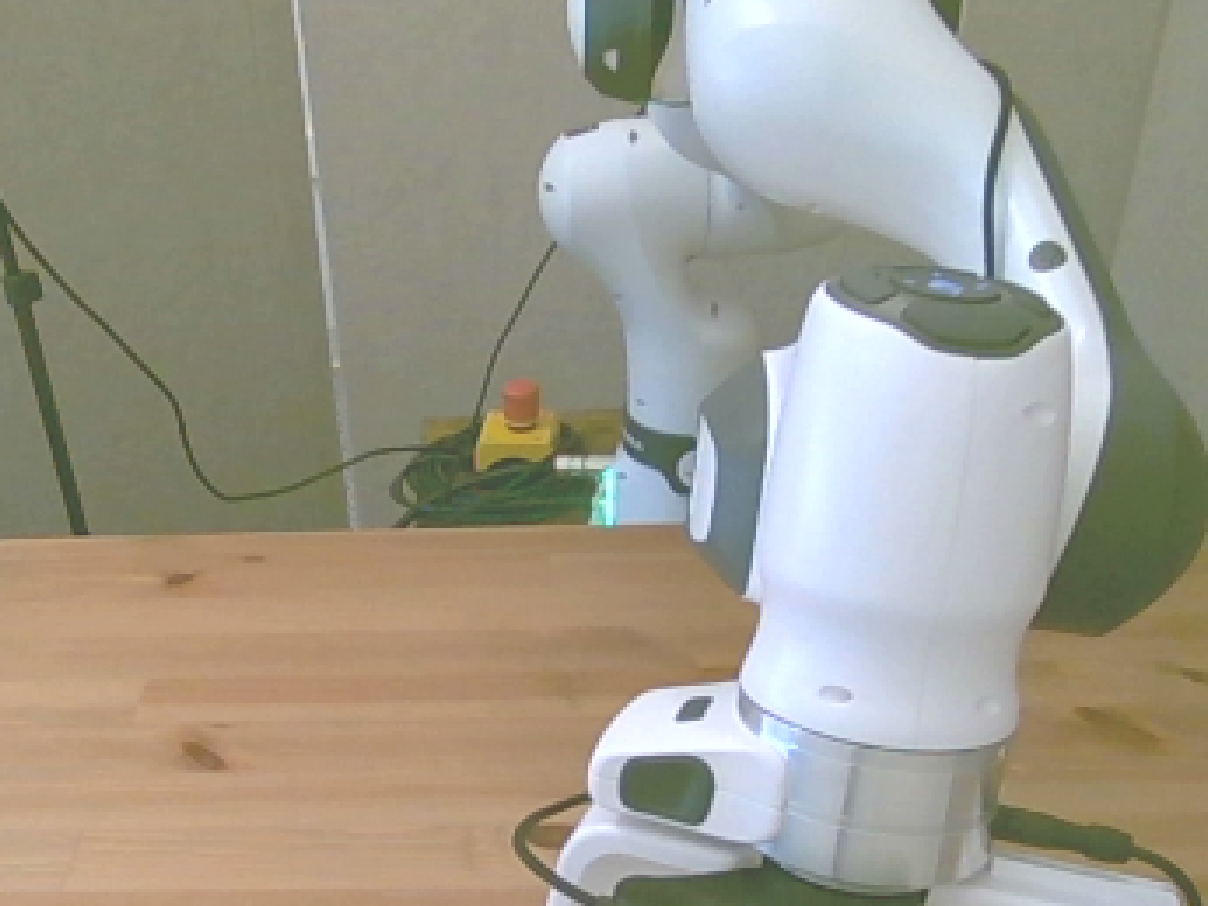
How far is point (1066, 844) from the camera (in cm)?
43.1
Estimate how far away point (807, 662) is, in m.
0.412
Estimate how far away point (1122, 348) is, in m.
0.504
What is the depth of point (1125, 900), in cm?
43.0
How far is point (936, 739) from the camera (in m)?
0.402
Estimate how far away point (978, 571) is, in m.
0.385
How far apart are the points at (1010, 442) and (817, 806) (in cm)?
12.0
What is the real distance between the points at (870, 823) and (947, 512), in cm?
9.7
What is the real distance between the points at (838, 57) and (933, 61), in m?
0.039
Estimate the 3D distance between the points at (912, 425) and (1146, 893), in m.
0.173
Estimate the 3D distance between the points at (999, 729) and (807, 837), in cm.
6.6
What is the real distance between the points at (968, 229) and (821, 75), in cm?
8.8
